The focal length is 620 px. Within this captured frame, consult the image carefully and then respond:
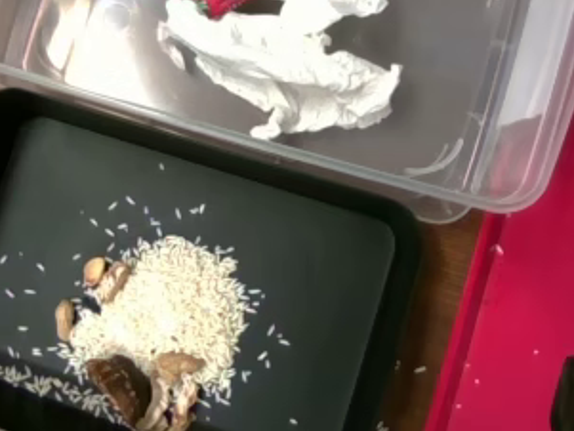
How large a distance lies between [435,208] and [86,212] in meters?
0.212

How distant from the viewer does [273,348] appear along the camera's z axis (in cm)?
37.5

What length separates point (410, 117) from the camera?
37.5 centimetres

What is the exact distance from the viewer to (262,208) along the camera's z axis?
1.239ft

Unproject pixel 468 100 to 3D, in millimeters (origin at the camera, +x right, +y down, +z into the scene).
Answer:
(109, -70, 373)

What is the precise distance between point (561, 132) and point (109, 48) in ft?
0.884

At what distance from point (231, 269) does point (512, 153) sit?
17.2 centimetres

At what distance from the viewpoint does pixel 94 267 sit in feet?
1.240

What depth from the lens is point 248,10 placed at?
13.71 inches

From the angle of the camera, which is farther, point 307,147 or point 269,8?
point 307,147

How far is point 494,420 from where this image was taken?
367 mm

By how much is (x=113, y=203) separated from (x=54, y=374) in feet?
0.363

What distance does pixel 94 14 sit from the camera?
388 millimetres

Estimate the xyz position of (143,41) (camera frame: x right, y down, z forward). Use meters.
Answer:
(-0.092, -0.112, 0.386)

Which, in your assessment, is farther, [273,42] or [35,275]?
[35,275]

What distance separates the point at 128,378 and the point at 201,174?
12.7cm

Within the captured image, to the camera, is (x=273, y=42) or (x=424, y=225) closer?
(x=273, y=42)

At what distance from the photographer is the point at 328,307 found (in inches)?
14.74

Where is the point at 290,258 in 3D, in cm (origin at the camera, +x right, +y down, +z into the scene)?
(0.2, 2.5, 37.6)

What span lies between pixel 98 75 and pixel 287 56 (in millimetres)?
131

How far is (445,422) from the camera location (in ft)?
1.204
